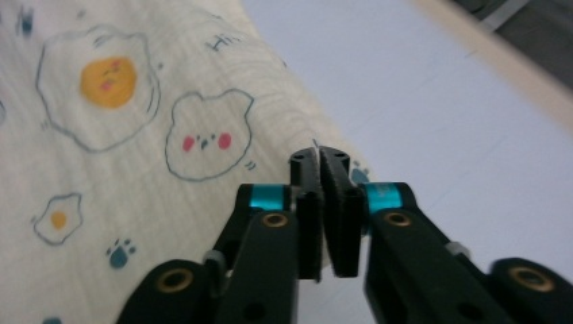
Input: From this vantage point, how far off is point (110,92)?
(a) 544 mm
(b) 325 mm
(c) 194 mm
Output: c
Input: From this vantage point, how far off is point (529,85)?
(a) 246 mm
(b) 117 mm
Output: a
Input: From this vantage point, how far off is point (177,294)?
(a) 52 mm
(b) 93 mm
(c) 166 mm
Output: a
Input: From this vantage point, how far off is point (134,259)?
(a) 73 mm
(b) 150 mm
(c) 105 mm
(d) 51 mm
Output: b
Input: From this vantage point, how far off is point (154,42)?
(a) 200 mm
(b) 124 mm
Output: a
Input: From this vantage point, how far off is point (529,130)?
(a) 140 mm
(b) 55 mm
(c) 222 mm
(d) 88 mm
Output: c
